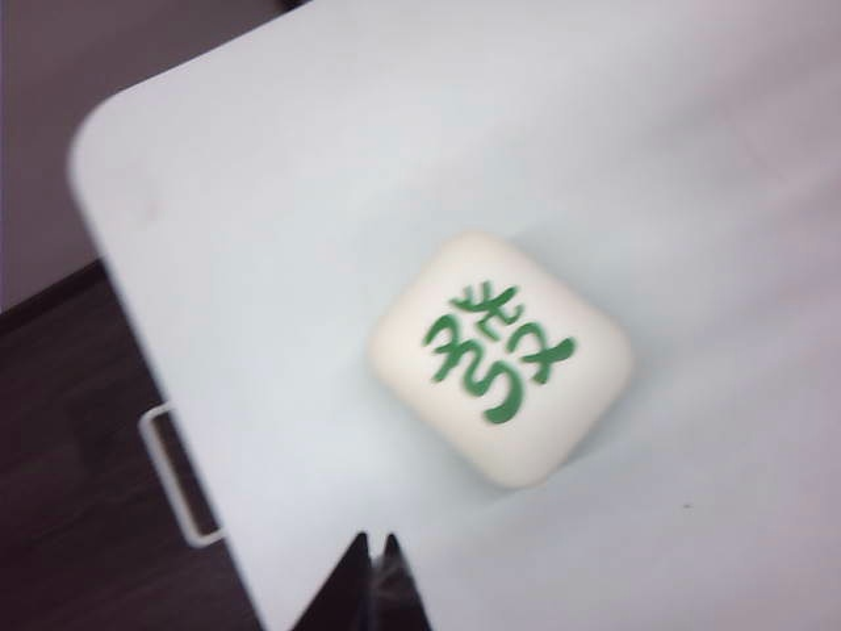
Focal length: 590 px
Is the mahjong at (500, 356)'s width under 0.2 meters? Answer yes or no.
Yes.
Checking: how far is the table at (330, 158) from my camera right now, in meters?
Roughly 0.345 meters.
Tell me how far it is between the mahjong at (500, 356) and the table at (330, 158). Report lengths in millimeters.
Roughly 172 millimeters.
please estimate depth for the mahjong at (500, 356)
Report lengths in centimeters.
Roughly 24.2 centimeters.
